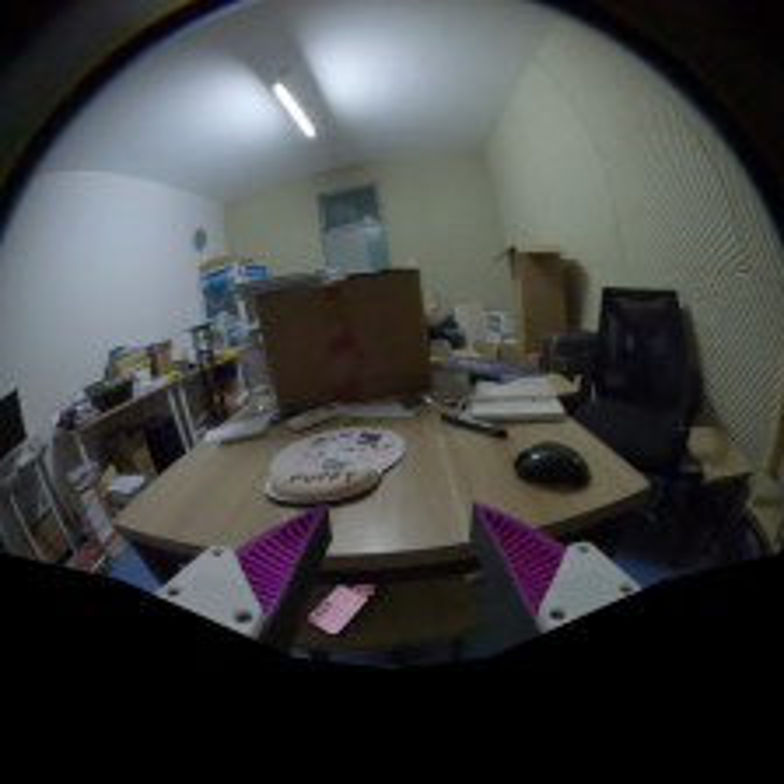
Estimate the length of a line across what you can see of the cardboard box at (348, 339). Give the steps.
Actual size ~ 41.1 cm
Opposite edges: (267, 352), (426, 327)
Size in the image = sqrt((426 - 267)**2 + (352 - 327)**2) = 161 px
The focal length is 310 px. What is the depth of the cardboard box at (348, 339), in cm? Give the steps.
Depth = focal length * actual size / size in the image = 310 * 41.1 / 161 = 79.1 cm
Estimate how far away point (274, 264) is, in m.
3.989
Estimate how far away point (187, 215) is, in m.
2.819
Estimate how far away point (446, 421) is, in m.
0.579
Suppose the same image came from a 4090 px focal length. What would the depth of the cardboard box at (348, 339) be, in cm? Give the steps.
Depth = focal length * actual size / size in the image = 4090 * 41.1 / 161 = 1044.1 cm
